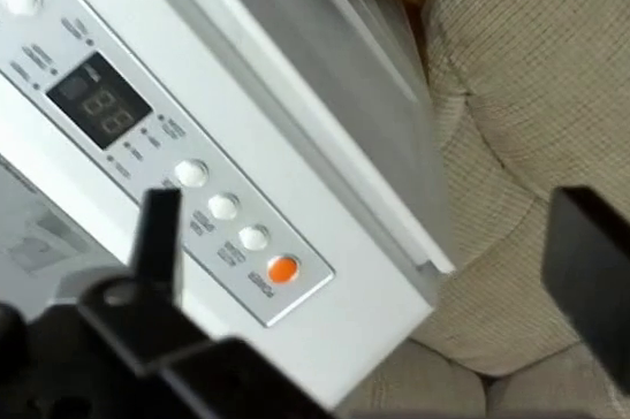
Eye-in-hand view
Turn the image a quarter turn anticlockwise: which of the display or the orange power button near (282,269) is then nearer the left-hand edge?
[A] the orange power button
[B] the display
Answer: B
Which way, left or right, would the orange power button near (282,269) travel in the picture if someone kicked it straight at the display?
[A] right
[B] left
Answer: B
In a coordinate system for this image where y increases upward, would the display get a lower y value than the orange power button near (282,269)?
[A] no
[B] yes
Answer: A
